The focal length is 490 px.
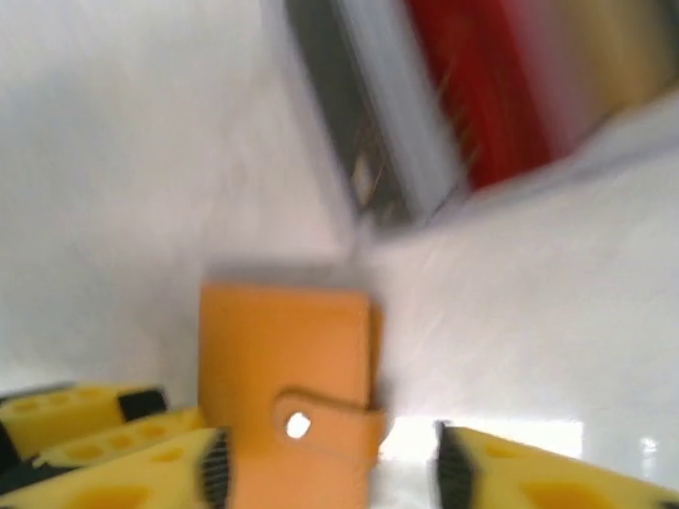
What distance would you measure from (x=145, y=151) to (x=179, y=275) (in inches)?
2.25

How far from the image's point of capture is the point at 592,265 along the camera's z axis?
0.575 feet

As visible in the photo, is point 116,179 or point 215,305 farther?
point 116,179

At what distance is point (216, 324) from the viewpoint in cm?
20.0

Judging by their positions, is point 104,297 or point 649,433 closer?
point 649,433

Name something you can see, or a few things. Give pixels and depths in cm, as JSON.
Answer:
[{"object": "credit cards", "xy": [285, 379], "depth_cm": 19.2}]

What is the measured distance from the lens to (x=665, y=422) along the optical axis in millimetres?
174

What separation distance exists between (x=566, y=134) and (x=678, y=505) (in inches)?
3.55

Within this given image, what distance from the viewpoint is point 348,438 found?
0.606 ft

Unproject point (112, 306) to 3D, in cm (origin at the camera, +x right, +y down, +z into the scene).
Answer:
(-10.8, 2.5, 22.9)

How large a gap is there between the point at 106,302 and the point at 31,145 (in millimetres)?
85

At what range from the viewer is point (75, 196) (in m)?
0.23

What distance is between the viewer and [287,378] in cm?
19.2

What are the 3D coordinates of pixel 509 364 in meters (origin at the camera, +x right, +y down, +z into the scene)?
(0.064, 0.042, 0.186)

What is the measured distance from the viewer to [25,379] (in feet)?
0.81

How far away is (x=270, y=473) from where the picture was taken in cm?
19.7

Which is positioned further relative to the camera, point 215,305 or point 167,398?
point 167,398

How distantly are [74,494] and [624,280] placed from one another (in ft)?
0.57
